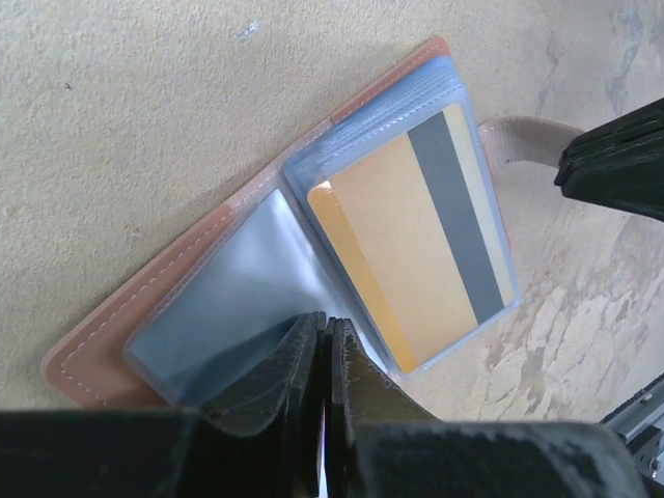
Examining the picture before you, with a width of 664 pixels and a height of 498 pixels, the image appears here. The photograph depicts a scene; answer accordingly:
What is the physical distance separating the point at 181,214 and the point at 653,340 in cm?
44.2

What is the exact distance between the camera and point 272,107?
0.428 ft

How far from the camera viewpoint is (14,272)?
10.2 centimetres

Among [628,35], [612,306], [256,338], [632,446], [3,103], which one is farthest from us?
[632,446]

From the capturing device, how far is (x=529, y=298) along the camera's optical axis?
0.242m

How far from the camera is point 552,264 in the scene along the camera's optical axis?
25.0cm

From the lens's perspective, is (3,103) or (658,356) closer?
(3,103)

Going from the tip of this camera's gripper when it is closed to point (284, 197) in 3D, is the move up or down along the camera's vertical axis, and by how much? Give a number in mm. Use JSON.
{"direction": "up", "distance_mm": 41}

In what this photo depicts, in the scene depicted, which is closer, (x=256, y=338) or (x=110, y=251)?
(x=110, y=251)

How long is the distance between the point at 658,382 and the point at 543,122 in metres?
0.394

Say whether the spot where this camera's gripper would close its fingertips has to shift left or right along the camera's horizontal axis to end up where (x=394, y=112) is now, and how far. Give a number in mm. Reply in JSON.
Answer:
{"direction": "right", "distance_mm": 20}

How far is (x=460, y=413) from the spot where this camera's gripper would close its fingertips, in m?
0.118

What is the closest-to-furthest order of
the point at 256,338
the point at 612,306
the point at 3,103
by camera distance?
the point at 3,103, the point at 256,338, the point at 612,306

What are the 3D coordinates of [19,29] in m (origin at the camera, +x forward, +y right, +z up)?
(0.094, -0.064, 0.045)

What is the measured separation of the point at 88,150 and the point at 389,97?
0.083 meters

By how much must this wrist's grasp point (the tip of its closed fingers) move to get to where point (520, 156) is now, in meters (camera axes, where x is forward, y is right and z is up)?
(0.056, 0.089, 0.068)

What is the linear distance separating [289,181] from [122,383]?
0.236ft

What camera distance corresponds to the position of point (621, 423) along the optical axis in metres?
0.390

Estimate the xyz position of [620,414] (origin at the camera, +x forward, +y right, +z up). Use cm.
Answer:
(38.9, 26.0, -14.9)

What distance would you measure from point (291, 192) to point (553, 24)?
159 mm

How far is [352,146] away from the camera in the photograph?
12.8 cm

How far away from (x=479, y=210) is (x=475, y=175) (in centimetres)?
1.2

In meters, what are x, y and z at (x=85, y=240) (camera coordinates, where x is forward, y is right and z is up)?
(0.109, -0.059, 0.002)

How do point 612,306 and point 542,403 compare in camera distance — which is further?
point 612,306

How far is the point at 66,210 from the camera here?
10.6cm

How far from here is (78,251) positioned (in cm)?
10.9

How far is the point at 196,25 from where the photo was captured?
0.114 m
